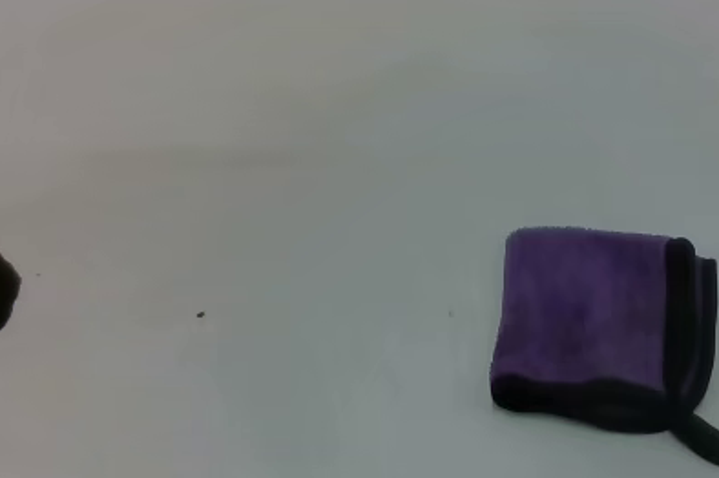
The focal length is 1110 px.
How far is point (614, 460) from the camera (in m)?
0.55
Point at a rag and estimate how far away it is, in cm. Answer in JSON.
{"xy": [597, 325], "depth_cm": 56.8}
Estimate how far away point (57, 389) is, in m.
0.57
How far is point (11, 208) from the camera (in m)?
0.63
